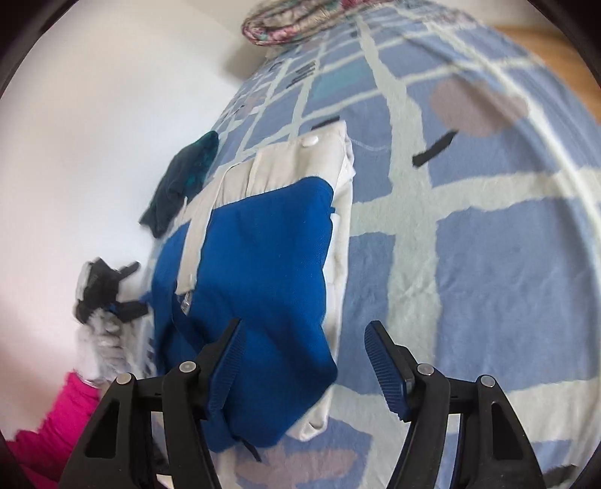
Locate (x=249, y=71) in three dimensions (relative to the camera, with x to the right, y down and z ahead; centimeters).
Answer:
(-32.4, -117.9, 107.0)

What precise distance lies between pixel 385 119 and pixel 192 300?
0.272m

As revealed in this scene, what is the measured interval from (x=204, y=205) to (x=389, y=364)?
24.7 cm

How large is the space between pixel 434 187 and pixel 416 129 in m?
0.074

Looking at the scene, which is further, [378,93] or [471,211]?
[378,93]

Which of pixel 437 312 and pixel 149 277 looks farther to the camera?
pixel 149 277

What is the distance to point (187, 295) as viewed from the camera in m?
0.215

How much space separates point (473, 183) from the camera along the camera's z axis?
126 mm

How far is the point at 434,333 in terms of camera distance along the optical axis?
0.381ft

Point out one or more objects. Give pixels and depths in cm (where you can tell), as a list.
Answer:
- pink sleeve (56, 420)
- bare checked bedsheet (488, 245): 10.9 cm
- dark garment (183, 172): 46.9 cm
- floral quilt (300, 18)

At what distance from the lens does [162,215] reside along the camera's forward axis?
523 mm

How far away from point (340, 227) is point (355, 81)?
0.880ft

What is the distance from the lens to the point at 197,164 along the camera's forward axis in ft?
1.605

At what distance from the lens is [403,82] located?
206mm

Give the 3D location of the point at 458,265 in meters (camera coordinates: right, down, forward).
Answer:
(0.097, 0.003, 0.120)

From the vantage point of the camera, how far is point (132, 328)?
0.535 m

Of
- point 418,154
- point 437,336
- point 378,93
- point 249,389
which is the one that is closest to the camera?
point 437,336

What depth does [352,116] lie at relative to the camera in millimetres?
240
